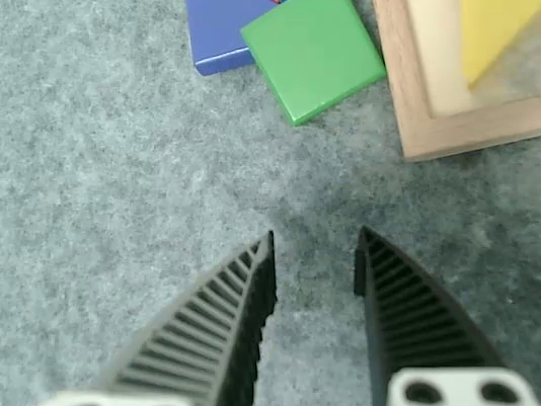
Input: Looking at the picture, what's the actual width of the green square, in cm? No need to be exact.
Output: 3 centimetres
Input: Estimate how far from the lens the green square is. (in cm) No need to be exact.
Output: 14 centimetres
